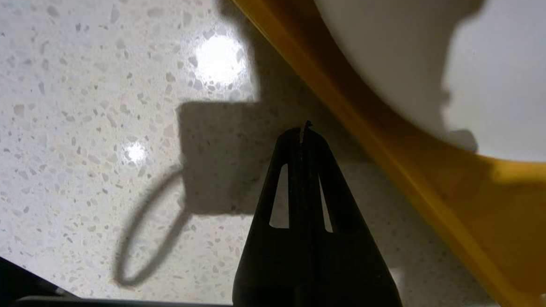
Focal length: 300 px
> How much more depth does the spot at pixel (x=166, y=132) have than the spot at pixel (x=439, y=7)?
approximately 0.026 m
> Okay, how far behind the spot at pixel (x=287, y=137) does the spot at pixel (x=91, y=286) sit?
approximately 0.035 m
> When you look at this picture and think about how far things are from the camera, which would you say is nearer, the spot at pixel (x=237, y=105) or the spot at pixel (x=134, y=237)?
the spot at pixel (x=237, y=105)
